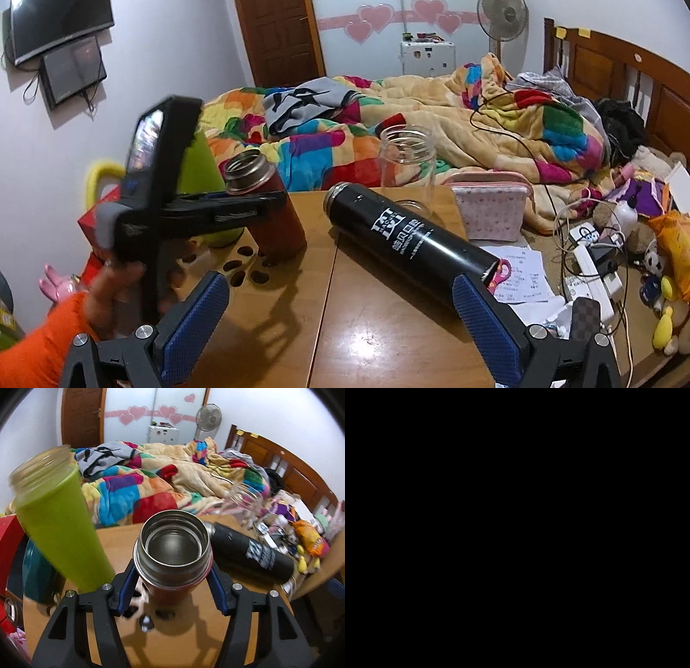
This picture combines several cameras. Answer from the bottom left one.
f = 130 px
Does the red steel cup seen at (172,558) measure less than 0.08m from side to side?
yes
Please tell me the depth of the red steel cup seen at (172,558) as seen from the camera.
119mm
